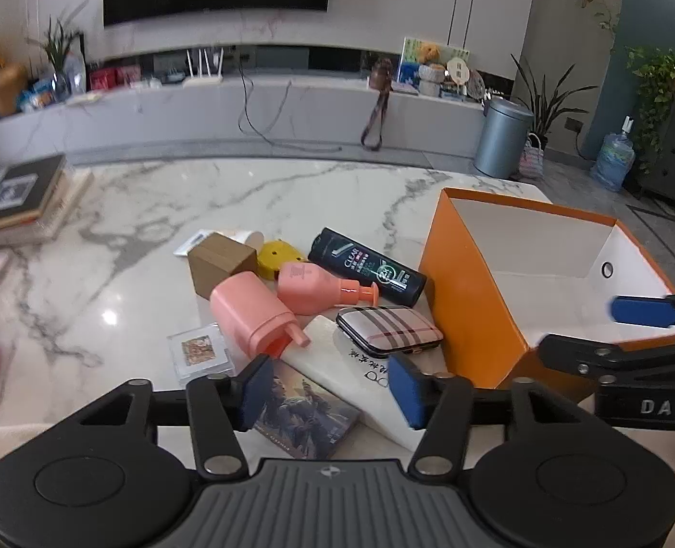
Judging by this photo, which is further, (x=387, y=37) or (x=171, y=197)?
(x=387, y=37)

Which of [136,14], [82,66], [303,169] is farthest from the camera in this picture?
[82,66]

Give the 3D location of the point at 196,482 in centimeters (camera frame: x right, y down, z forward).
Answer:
(-2.6, 3.9, 5.6)

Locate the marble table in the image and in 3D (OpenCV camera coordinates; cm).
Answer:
[136,224], at (-28.9, -7.2, 45.7)

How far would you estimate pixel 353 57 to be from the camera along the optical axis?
1732mm

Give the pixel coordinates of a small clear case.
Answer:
(198, 351)

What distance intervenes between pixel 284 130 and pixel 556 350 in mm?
1767

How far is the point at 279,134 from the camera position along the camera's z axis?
171.6 cm

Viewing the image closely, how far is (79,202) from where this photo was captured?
0.49 metres

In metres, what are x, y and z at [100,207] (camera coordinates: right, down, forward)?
(-0.384, -0.108, 0.484)

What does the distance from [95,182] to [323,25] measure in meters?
1.58

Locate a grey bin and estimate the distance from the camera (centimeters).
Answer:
(501, 138), 159.6 centimeters

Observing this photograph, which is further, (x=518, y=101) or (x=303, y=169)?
(x=518, y=101)

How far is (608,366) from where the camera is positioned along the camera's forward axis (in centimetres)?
12.4

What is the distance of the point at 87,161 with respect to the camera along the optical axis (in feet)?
4.95

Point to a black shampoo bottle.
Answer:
(367, 266)

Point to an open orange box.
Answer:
[472, 291]

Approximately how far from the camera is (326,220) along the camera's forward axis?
505 millimetres

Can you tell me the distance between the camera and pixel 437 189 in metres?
0.62

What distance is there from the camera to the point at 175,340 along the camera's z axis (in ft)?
0.89

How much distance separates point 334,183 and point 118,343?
16.47 inches

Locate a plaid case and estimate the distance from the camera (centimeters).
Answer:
(388,330), 29.9 centimeters

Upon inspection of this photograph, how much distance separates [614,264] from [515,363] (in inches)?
13.47
